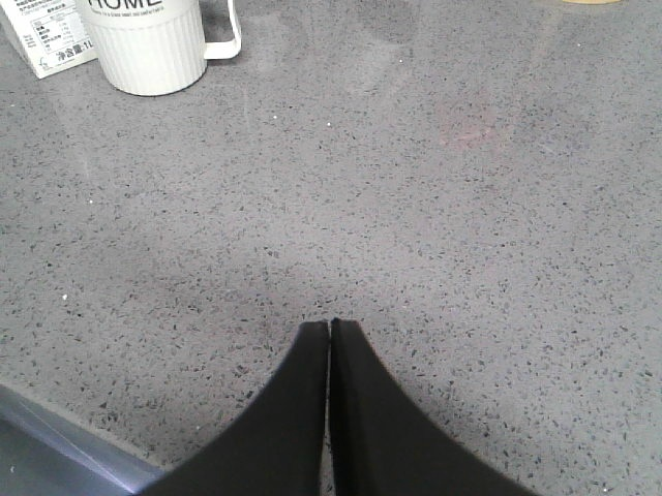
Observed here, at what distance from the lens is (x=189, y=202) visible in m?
0.312

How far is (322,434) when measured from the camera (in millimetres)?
74

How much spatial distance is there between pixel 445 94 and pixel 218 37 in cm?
19.0

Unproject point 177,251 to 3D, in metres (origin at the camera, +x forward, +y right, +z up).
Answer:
(0.288, -0.085, -0.009)

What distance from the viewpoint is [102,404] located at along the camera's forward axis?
0.768ft

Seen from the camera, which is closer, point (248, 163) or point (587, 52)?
point (248, 163)

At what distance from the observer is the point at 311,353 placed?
9.5 cm

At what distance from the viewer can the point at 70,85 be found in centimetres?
37.7

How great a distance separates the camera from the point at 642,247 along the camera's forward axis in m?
0.299

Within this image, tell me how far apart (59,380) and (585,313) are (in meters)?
0.264

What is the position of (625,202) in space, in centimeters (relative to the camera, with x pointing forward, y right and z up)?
(32.1, 18.6, 2.1)

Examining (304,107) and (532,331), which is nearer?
(532,331)

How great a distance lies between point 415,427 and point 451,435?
0.173m

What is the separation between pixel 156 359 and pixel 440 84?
282 millimetres

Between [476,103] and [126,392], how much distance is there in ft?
0.980

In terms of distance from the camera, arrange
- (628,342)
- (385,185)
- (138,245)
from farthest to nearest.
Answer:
(385,185), (138,245), (628,342)

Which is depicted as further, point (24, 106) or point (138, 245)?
point (24, 106)

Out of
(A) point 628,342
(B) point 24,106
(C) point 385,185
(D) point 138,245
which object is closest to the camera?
(A) point 628,342

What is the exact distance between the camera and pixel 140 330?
25.7 centimetres

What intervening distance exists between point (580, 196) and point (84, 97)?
0.346 metres

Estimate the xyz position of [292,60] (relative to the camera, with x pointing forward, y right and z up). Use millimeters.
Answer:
(404, -28, 139)

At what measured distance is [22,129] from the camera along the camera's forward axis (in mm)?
348

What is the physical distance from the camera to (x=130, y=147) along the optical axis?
0.341 meters
